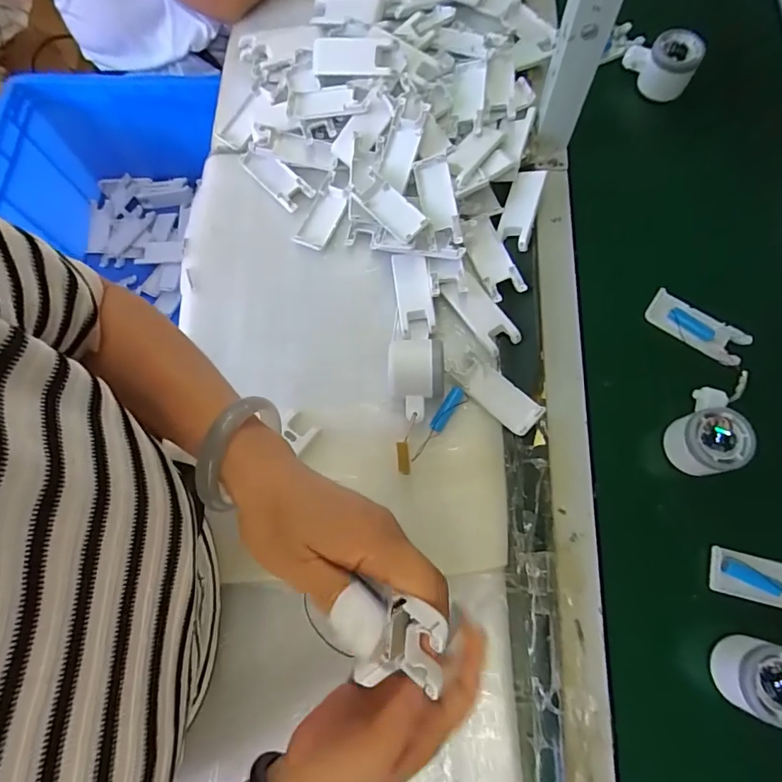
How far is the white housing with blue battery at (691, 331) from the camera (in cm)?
51.7
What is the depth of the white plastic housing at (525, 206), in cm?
54.9
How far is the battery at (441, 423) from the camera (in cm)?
47.7
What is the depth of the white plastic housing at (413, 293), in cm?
52.6
